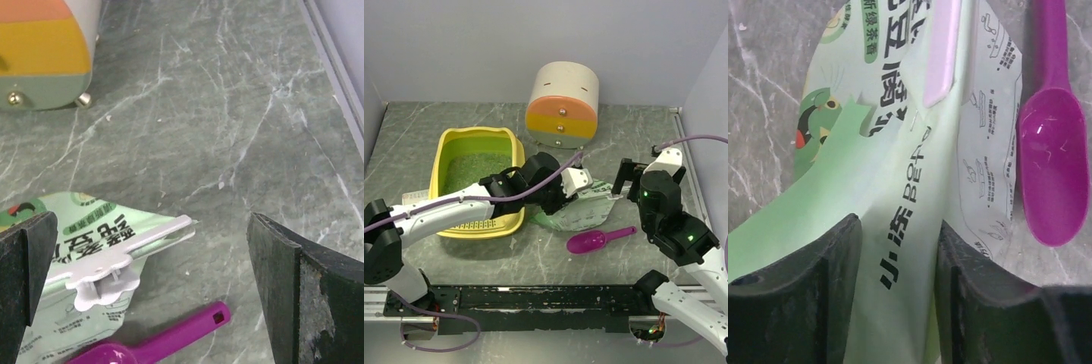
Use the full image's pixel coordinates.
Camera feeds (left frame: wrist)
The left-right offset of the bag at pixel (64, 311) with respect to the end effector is 0.084 m to the left.
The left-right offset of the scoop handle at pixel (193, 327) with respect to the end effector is 0.037 m to the right.
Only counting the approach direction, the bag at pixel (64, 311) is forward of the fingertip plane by 0.019 m.
